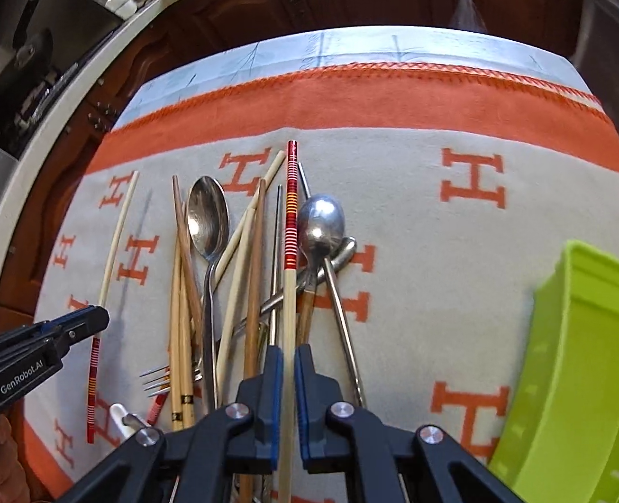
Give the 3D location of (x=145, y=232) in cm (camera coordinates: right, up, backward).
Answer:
(-14.4, 2.0, -22.7)

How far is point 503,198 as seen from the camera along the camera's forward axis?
15.3 centimetres

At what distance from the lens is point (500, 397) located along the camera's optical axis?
0.114m

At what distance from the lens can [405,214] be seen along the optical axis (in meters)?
0.167

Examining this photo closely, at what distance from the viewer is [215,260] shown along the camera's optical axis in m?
0.184

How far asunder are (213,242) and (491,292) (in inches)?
6.91

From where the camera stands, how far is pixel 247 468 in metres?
0.061

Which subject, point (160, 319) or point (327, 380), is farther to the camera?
point (160, 319)

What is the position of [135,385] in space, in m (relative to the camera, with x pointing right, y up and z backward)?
(-0.131, -0.099, -0.173)

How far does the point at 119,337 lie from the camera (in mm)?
194

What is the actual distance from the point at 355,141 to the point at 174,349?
0.612ft

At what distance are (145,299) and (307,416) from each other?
0.179m

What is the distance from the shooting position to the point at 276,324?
6.35 inches

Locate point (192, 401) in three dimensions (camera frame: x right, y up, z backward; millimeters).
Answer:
(-69, -89, -146)

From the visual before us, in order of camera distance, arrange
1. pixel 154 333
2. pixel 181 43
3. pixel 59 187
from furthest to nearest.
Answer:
pixel 181 43 > pixel 59 187 > pixel 154 333

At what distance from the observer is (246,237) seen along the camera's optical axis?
0.182 metres

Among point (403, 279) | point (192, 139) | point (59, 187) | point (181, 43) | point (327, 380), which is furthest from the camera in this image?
point (181, 43)

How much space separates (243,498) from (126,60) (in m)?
0.754

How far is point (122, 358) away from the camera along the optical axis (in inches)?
7.30

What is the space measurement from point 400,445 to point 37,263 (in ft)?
1.787

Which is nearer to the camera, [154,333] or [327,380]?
[327,380]

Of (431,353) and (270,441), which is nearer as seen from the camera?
(270,441)

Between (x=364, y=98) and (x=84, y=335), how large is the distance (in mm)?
279
